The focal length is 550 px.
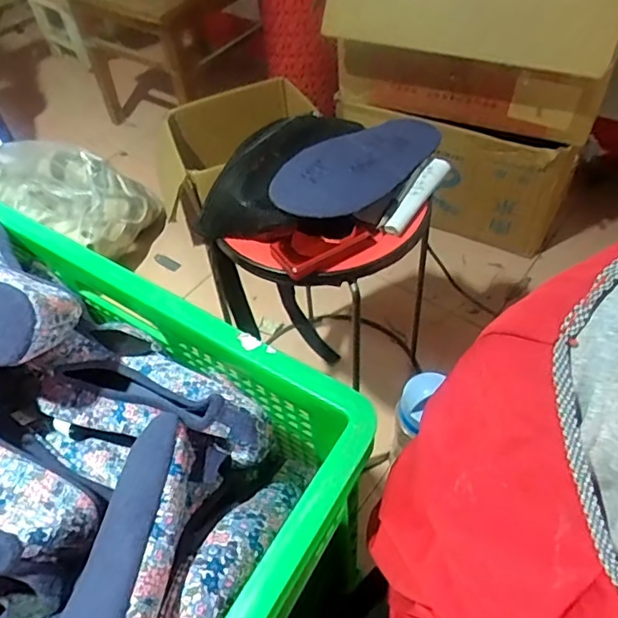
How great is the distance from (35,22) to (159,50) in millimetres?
1057

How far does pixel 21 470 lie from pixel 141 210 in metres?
0.999

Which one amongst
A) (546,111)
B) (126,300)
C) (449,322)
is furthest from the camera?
(449,322)

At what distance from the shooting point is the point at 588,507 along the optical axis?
25.7 centimetres

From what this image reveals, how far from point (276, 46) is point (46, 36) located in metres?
1.183

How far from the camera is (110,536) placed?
375 millimetres

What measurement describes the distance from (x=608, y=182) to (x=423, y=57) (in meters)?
0.692

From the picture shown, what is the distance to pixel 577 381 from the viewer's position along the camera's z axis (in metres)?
0.256

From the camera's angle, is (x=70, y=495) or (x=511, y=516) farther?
(x=70, y=495)

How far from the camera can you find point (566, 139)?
41.47 inches

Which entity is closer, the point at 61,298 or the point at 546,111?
the point at 61,298

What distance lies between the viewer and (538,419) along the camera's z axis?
0.280 meters

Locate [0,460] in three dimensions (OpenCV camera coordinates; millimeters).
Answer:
(-241, 118, 425)

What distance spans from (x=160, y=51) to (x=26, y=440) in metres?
1.268

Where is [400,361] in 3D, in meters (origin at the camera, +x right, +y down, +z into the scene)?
(0.185, 0.106, 1.098)

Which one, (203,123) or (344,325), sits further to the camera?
(203,123)

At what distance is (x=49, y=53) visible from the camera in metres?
2.135

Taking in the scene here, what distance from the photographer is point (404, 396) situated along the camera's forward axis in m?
0.771

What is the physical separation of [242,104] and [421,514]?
1.284 metres

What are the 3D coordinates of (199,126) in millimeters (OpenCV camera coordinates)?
(-295, -491, 1464)

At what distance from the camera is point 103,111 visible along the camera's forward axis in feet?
5.807

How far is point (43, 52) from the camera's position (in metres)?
2.135

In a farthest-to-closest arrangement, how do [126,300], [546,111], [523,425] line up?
[546,111] > [126,300] > [523,425]
